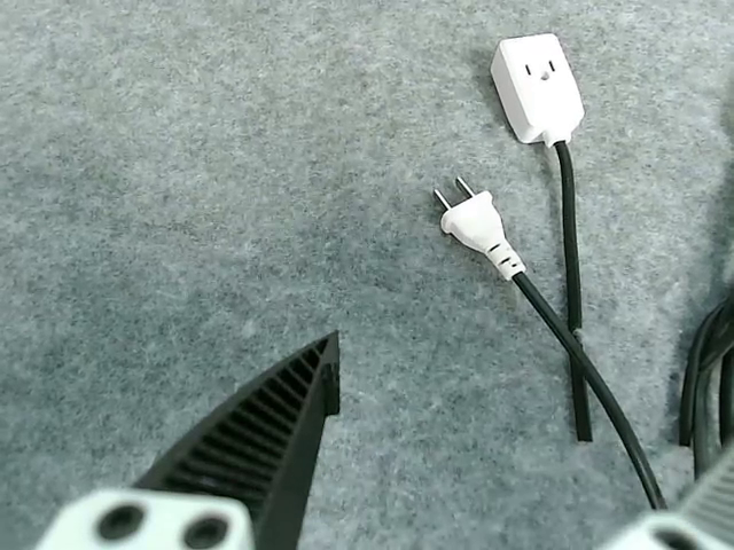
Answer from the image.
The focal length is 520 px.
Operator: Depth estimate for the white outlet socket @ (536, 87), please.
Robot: Somewhere near 0.24 m.
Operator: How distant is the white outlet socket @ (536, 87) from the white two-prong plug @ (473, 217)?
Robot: roughly 0.07 m
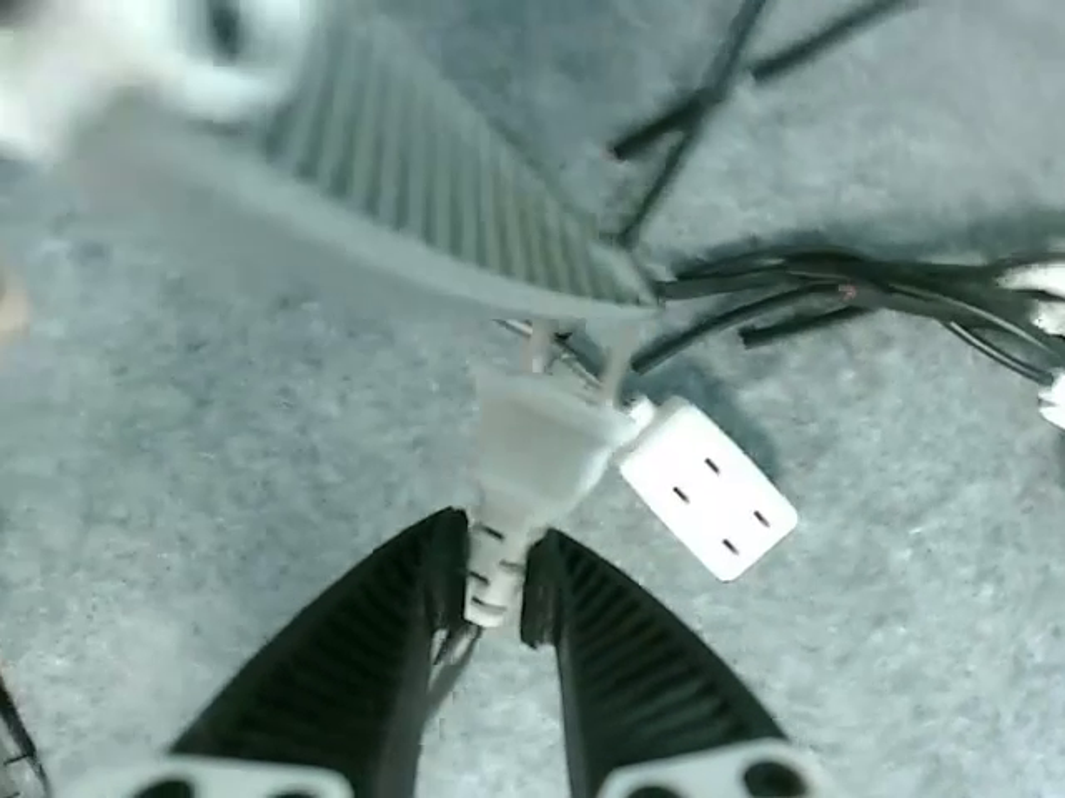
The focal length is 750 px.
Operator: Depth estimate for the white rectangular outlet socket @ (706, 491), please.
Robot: Somewhere near 0.21 m.
